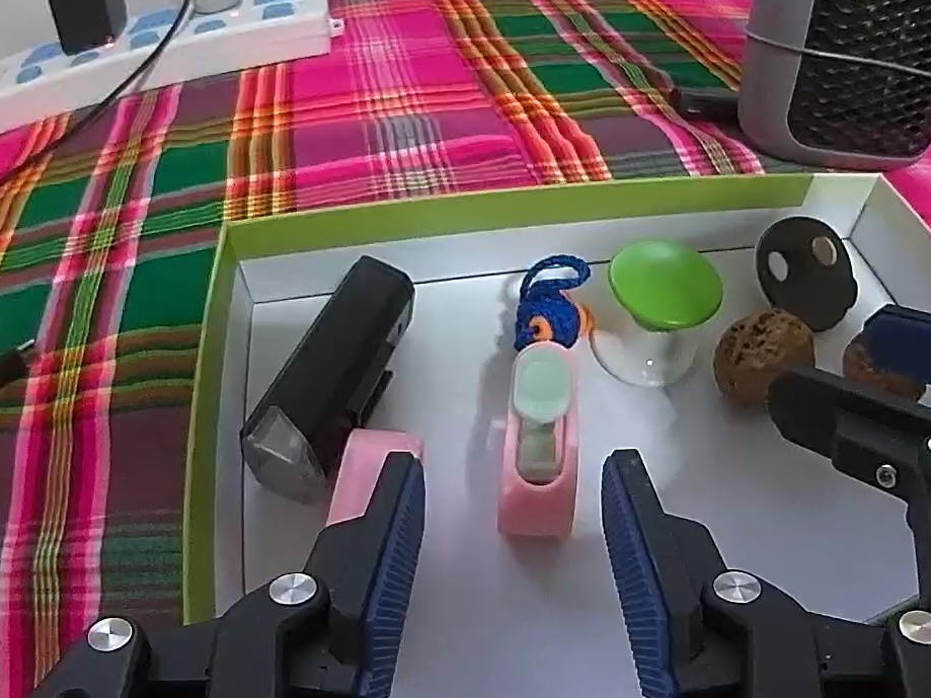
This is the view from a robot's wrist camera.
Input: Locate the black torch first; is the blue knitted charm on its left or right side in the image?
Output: right
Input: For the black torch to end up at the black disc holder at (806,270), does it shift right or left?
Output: right
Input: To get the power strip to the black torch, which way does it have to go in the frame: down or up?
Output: down
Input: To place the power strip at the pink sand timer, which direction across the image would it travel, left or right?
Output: right
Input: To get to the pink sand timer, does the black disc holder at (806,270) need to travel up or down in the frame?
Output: down
